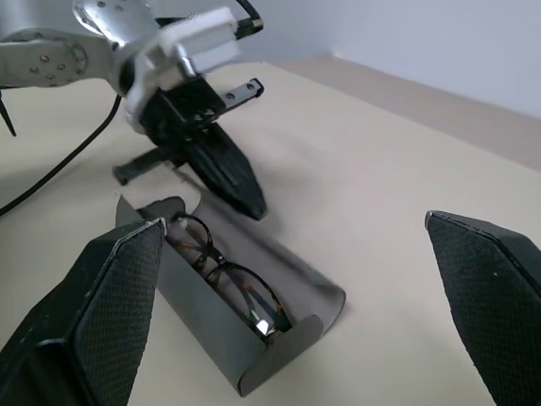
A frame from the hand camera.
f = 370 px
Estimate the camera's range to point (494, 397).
7.4 centimetres
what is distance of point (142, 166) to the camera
26.4 centimetres
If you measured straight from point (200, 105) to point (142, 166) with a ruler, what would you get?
6.0 centimetres
